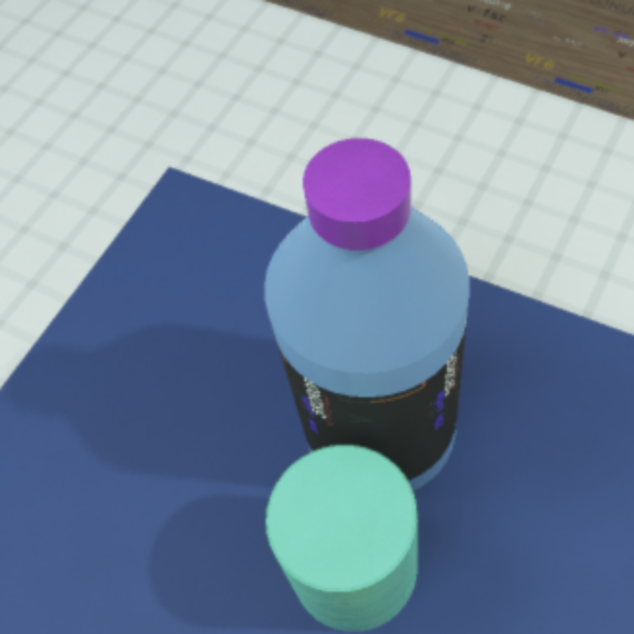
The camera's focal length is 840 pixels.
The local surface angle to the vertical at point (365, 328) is 32°.
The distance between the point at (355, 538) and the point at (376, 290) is 9 centimeters.
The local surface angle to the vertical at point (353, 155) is 90°.
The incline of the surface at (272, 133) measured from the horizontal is 0°.
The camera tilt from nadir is 32°.
